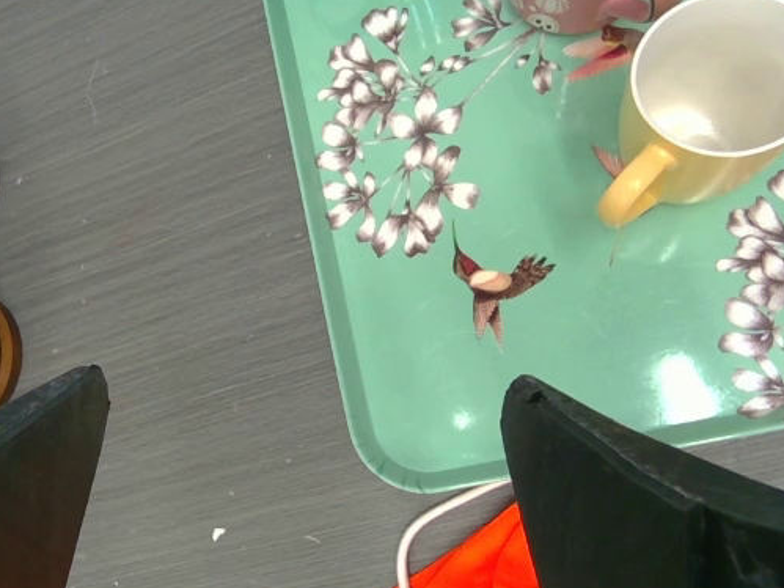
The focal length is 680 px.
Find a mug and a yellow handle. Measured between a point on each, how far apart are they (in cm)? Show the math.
Mug: pixel (731, 80), depth: about 35.0 cm
Yellow handle: pixel (629, 198), depth: about 31.5 cm
Offset across the image: about 9.7 cm
Depth offset = 35.0 - 31.5 = 3.5 cm
Distance = sqrt(offset across the image^2 + depth offset^2) = sqrt(9.7^2 + 3.5^2) = 10.3 cm
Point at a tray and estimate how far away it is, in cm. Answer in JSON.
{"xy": [745, 327], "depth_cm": 37.1}
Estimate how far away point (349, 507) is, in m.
0.42
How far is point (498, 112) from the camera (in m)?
0.43
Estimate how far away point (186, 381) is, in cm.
47.1
